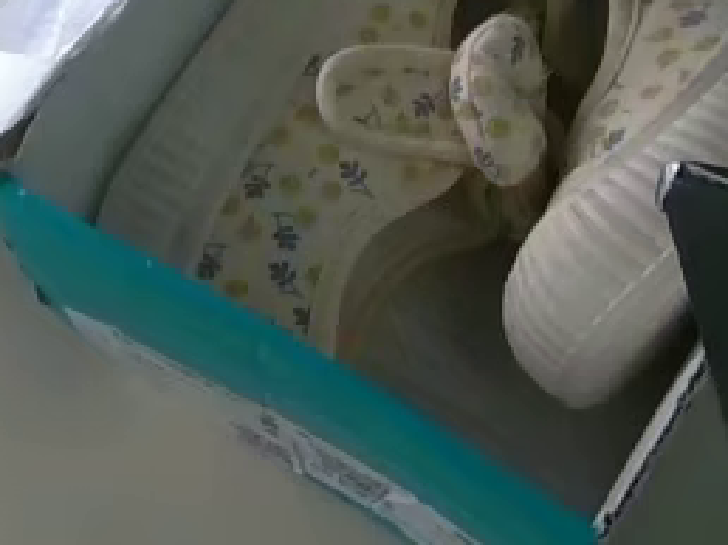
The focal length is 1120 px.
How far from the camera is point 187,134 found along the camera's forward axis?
0.242 m

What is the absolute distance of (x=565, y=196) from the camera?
0.233 metres

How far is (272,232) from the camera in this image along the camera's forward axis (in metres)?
0.241

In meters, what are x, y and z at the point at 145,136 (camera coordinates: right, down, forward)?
(-0.049, -0.030, 0.242)

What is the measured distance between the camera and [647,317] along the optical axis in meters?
0.225

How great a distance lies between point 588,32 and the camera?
0.262 m

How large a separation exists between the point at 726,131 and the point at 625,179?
0.072ft

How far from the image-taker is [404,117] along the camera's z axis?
0.248 metres

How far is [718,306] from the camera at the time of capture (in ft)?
0.328

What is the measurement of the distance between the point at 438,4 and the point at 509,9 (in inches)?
0.71

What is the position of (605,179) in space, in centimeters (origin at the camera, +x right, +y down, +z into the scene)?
(4.7, -1.9, 22.5)

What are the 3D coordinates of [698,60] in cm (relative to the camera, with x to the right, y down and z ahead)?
(6.8, -4.4, 23.6)

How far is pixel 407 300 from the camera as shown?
26.4 cm

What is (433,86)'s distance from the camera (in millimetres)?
250
